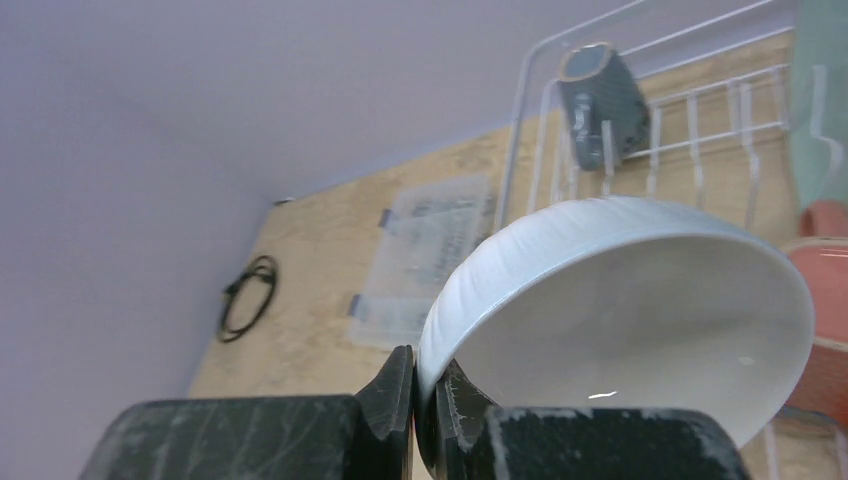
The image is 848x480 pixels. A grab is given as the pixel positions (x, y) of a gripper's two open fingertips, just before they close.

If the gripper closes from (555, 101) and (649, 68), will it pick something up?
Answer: Yes

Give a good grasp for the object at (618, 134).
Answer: [[557, 113], [644, 82]]

